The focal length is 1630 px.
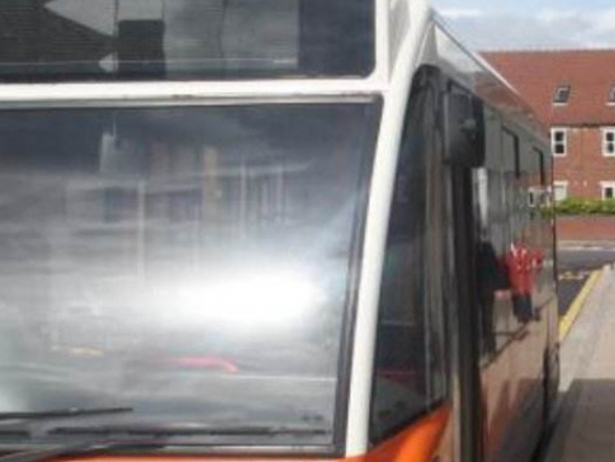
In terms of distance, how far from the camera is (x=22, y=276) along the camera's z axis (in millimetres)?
5084

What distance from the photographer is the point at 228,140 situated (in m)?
5.08

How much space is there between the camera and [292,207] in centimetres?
501

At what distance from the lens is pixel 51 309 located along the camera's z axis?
5.01 metres

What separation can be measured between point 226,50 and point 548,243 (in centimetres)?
838

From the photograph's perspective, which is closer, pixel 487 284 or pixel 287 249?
pixel 287 249

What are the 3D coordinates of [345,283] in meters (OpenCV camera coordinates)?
(0.11, 0.16, 4.90)

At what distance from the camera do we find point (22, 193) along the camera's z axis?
5.15 meters

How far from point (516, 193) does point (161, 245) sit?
15.7 feet

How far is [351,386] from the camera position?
476cm

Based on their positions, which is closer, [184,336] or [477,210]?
[184,336]

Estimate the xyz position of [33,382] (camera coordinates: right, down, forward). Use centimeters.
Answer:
(-82, 46, 491)

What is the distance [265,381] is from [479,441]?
7.12ft

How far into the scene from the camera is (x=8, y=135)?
205 inches

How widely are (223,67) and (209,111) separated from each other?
148 mm

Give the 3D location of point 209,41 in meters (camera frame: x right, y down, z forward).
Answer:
(-0.31, -0.60, 5.20)

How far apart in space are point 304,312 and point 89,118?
0.95 metres

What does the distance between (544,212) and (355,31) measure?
25.1 ft

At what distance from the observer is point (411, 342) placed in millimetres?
5187

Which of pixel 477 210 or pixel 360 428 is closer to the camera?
pixel 360 428

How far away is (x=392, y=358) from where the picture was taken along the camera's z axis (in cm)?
501
